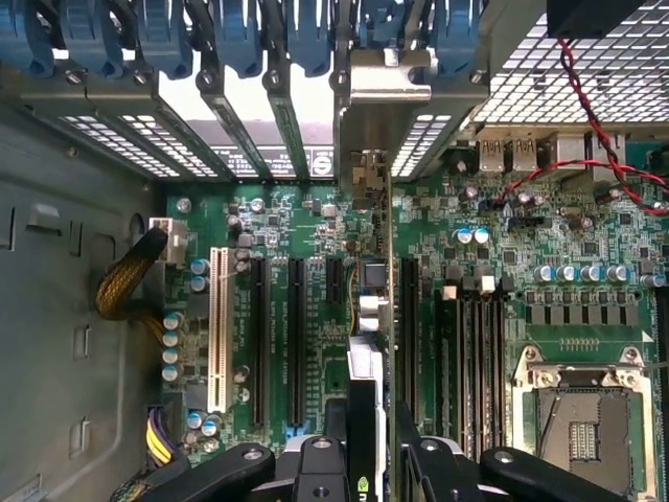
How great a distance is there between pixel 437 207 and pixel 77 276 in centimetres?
18.0

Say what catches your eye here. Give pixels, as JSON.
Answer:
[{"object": "gpu", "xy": [366, 361]}]

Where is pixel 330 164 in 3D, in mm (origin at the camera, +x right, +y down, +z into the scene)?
(-1, -50, 226)

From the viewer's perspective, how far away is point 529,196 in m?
0.222

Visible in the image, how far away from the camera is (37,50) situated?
0.115 meters

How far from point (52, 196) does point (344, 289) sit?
0.141 m

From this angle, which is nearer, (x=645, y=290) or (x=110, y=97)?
(x=110, y=97)

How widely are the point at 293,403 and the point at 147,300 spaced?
0.095 metres

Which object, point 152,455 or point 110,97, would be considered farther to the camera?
point 152,455

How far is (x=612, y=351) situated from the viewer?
0.226 meters

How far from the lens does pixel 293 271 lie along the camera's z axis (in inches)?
8.81

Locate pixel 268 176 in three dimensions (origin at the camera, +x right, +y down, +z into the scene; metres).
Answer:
(-0.036, -0.043, 0.224)

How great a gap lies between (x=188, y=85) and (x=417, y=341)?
16.4cm

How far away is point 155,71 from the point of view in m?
0.124

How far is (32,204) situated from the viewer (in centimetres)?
14.1

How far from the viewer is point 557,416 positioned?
0.222 metres

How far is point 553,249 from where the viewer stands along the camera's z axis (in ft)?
0.756

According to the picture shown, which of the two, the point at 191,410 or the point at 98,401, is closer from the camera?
the point at 98,401
